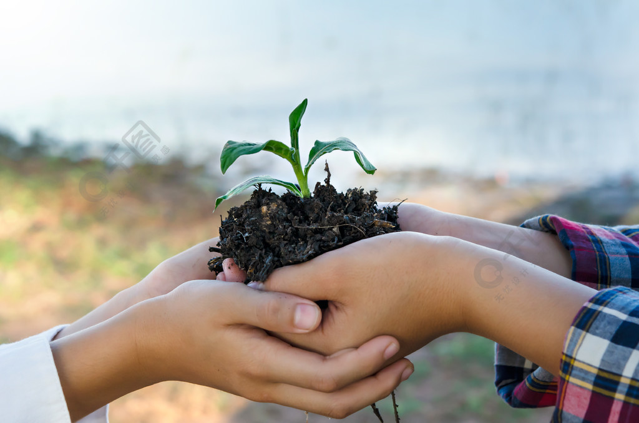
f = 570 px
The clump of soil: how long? About 10.8 cm.
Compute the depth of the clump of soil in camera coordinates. About 32.1 cm.
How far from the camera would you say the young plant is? About 34.3 cm.
